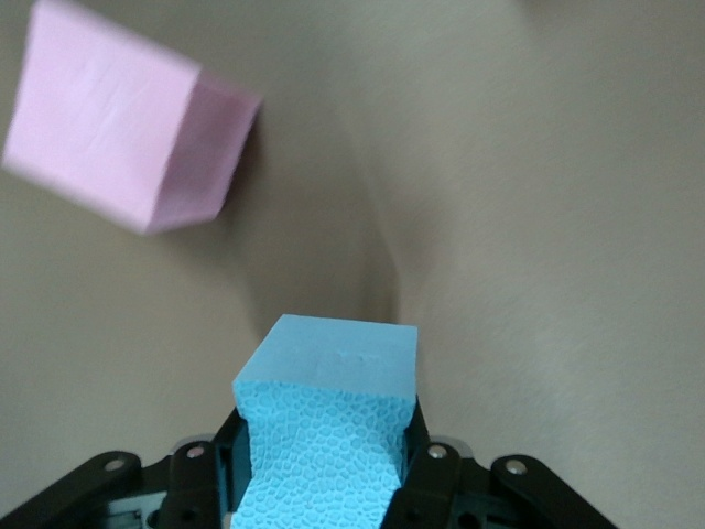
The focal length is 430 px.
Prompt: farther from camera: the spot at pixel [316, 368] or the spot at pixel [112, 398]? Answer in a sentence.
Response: My answer is the spot at pixel [112, 398].

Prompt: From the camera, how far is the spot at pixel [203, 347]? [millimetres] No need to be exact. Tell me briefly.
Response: Roughly 234 mm from the viewpoint.

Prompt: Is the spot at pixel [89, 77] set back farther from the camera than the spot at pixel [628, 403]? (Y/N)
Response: N

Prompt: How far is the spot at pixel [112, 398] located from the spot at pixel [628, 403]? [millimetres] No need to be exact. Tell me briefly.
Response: Roughly 279 mm.

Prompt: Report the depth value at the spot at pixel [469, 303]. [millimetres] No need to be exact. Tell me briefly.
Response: Roughly 205 mm.

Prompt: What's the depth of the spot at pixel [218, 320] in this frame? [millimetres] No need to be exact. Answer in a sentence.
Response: The camera is 228 mm from the spot at pixel [218, 320].

